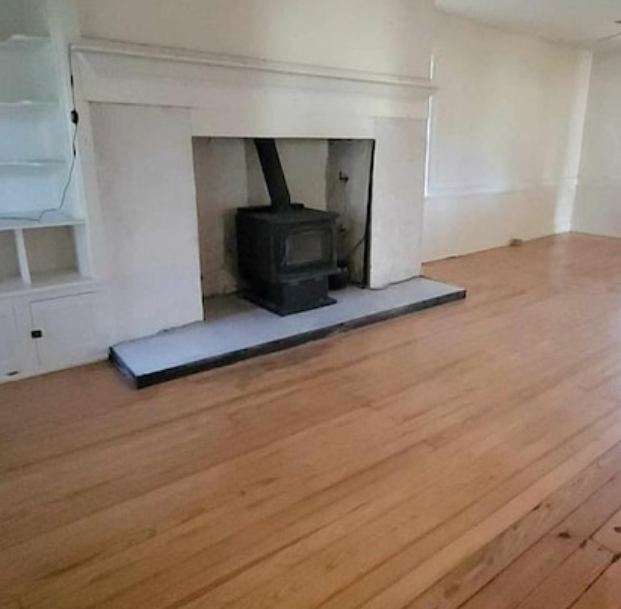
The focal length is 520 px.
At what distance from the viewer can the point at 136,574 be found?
172 centimetres

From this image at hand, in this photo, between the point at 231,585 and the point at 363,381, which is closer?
the point at 231,585

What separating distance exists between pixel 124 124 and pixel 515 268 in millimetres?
4249

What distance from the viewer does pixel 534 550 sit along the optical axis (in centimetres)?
172

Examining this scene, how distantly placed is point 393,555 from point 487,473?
630 millimetres

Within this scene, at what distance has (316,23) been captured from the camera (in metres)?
3.71

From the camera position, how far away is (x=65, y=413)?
277cm

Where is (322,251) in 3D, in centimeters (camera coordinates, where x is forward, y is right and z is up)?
(407, 11, 41)

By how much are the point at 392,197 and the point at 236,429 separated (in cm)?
268

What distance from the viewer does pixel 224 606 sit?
1.58 m

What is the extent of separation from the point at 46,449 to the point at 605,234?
25.3 ft

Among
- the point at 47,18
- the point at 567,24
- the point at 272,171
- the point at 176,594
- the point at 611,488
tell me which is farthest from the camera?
the point at 567,24

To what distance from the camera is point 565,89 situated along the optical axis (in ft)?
22.9

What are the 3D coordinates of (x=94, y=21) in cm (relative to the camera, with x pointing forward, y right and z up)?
(295, -118, 155)

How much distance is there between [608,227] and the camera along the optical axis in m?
7.45

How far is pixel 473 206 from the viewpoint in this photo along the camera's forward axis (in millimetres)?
6273

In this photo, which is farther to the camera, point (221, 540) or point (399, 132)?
point (399, 132)

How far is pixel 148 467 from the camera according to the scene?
2.28 metres

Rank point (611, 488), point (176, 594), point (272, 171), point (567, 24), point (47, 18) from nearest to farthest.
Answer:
point (176, 594)
point (611, 488)
point (47, 18)
point (272, 171)
point (567, 24)

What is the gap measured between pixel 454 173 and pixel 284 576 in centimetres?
520

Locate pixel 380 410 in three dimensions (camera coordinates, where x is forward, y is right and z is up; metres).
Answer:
(2.71, 0.37, -0.55)

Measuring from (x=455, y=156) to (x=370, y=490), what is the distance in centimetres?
477

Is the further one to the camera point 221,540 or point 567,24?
point 567,24
